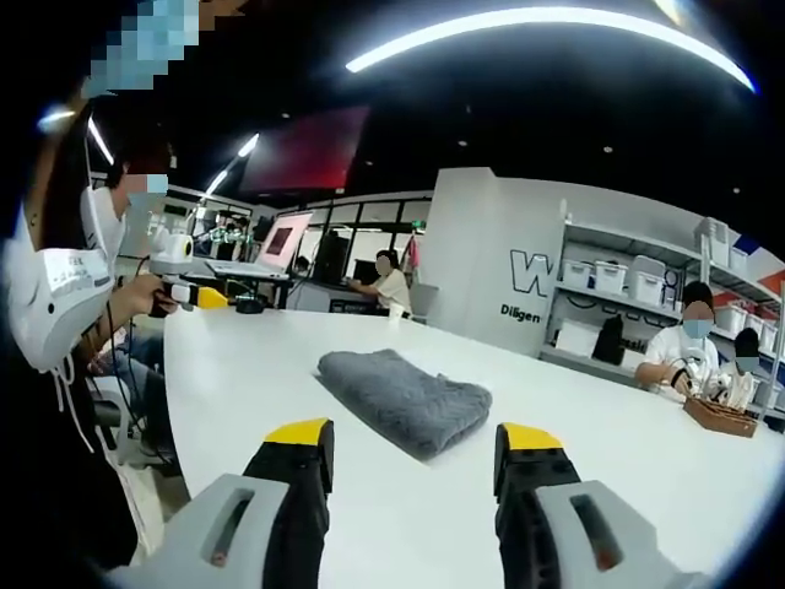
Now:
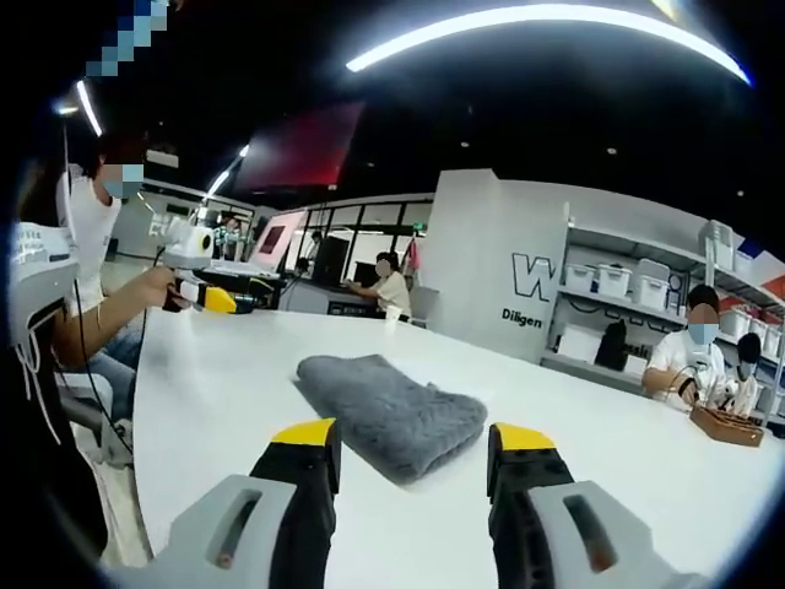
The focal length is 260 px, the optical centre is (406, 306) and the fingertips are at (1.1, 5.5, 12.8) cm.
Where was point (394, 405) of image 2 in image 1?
[411, 393]
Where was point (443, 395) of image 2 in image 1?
[453, 384]
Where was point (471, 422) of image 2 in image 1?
[479, 407]
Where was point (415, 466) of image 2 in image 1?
[435, 443]
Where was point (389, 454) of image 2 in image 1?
[412, 434]
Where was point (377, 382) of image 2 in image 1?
[393, 373]
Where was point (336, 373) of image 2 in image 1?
[355, 367]
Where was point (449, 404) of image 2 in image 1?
[459, 391]
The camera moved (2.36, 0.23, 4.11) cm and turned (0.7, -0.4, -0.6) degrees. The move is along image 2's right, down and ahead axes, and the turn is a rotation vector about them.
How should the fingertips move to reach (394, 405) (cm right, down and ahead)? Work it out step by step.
In image 1: (411, 393)
Lens distortion: small
Without the rotation = (411, 393) rotated by (-0.7, 0.4, 0.6) degrees = (412, 397)
Disparity in x = 412 - 394 = 18 px
Pixels from centre = 412 - 406 = 6 px
Depth = (focal length * move right - pixels from centre * move ahead) / disparity = (260 * 2.36 - 6 * 4.11) / 18 = (613.6 - 24.66) / 18 = 588.94 / 18 = 32.7 cm
Right of the camera: about -1.5 cm
Down from the camera: about 13.1 cm
From the fingertips = (right, down, depth) - fingertips = (-1.5, 13.1, 32.7) - (1.1, 5.5, 12.8) = (-2.6, 7.6, 19.9) cm
Between the fingers? no
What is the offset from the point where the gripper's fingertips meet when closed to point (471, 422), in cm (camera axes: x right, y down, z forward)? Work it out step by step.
In image 1: (479, 407)
Lens distortion: too large to triangulate
Depth: about 30.0 cm
Right of the camera: about 8.3 cm
Down from the camera: about 14.8 cm
From the fingertips = (right, down, depth) - fingertips = (8.3, 14.8, 30.0) - (1.1, 5.5, 12.8) = (7.2, 9.3, 17.2) cm
Between the fingers? no
